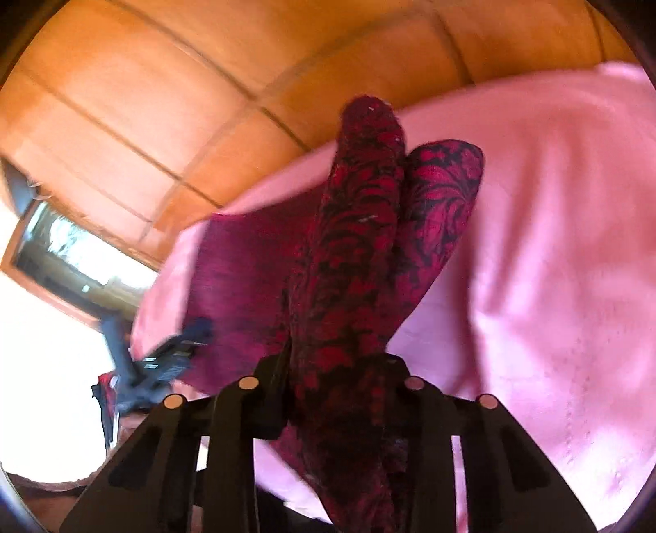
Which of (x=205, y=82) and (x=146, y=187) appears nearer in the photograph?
(x=205, y=82)

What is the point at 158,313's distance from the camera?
0.70m

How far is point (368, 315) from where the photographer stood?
8.6 centimetres

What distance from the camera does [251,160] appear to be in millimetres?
548

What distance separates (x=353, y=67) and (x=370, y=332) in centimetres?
44.3

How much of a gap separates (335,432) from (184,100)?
60.4cm

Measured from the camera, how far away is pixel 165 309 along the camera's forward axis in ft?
2.17

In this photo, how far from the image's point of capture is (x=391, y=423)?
6.8 cm

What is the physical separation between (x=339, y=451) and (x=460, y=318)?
138mm

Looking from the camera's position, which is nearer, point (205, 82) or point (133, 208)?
point (205, 82)

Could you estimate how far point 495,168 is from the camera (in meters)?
0.21

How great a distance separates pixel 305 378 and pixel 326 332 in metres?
0.02

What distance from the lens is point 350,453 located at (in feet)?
0.21

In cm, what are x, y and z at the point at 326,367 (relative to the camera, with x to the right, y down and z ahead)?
(0.0, 3.0, 7.9)

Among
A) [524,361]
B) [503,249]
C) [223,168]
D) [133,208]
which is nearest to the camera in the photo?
[524,361]

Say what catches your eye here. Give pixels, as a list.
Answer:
- garment (360, 229)
- window (65, 254)

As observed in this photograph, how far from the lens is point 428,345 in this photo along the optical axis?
172mm

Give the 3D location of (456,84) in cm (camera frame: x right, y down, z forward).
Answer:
(23.2, -33.5, 30.6)
